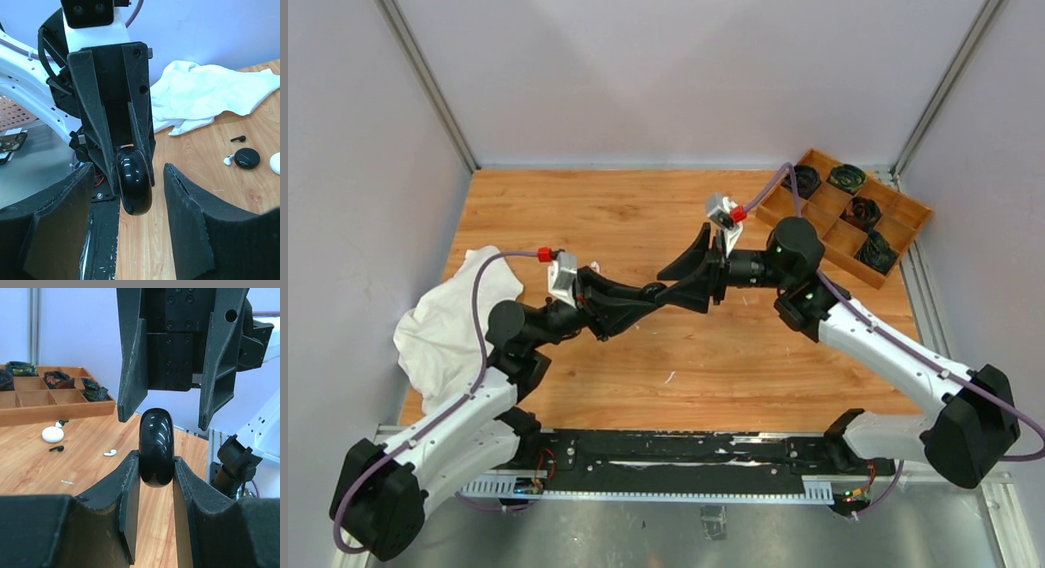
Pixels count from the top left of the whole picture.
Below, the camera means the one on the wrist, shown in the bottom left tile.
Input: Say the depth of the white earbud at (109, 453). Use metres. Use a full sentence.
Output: The range from the camera to the white earbud at (109, 453) is 0.577 m.
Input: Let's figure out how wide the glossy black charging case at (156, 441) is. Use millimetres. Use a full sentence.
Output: Edge to edge, the glossy black charging case at (156, 441) spans 19 mm.
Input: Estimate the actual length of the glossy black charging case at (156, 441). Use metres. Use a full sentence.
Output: The physical length of the glossy black charging case at (156, 441) comes to roughly 0.044 m.
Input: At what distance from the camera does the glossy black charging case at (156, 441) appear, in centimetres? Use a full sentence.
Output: The camera sees the glossy black charging case at (156, 441) at a depth of 12.2 cm.
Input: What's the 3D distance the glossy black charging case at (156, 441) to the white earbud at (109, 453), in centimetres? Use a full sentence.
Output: The glossy black charging case at (156, 441) and the white earbud at (109, 453) sit about 47.4 cm from each other.
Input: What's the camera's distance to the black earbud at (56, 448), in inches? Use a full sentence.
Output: Looking through the camera, the black earbud at (56, 448) is about 20.8 in away.
